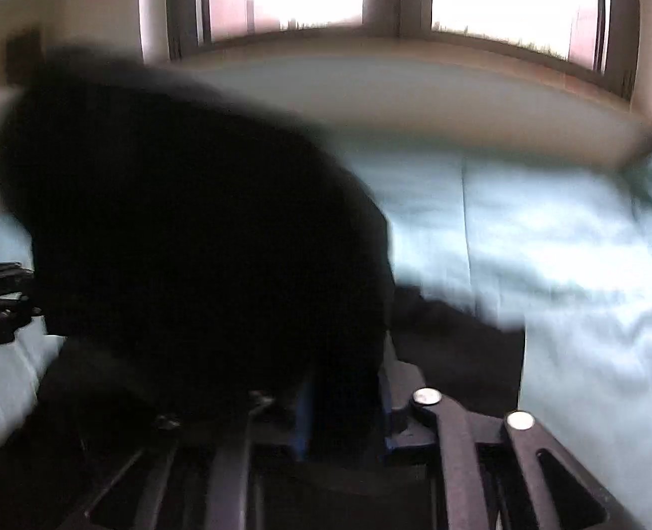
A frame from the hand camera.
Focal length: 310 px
Estimate depth: the point at (555, 195). (in centimetres)
Answer:
42.3 cm
Need depth of the point at (570, 166) from the camera. (in centimetres)
Answer:
47.0 cm
How far are the point at (437, 247) and the point at (570, 166) from each other? (in centimetres)
Answer:
41.0 cm
Say whether the point at (484, 375) sits closer to the lens than the point at (588, 333) does. Yes or no?
Answer:
yes
